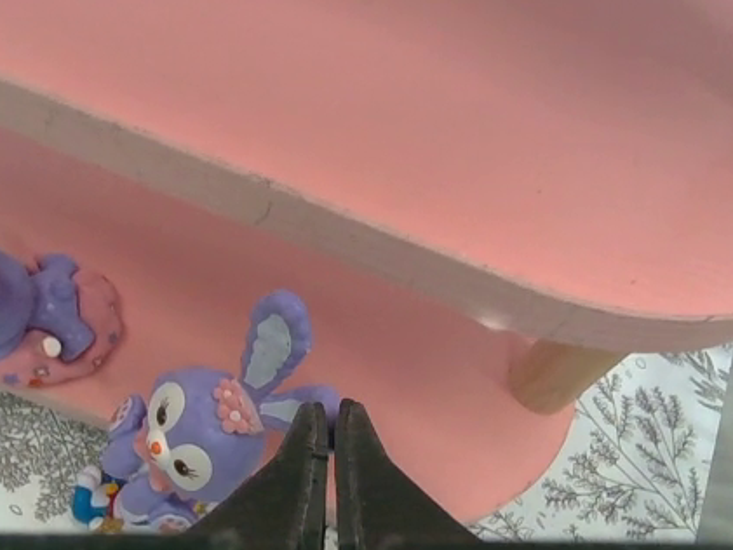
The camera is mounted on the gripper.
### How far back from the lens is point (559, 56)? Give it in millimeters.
175 millimeters.

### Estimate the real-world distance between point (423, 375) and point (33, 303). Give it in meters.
0.164 meters.

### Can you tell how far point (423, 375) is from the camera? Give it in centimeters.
30.7 centimeters.

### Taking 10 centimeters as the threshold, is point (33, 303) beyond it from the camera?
Yes.

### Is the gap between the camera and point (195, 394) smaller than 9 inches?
Yes.

